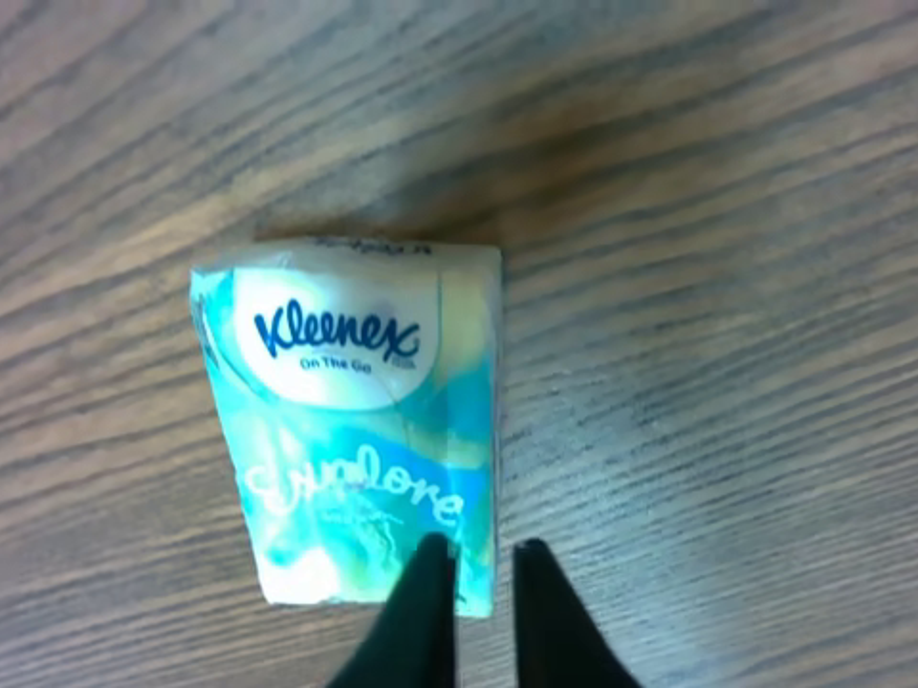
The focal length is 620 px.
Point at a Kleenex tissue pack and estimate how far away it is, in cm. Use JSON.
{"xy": [349, 323], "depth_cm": 10.4}
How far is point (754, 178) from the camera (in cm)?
11.8
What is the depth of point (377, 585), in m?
0.12
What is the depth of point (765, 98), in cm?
11.2
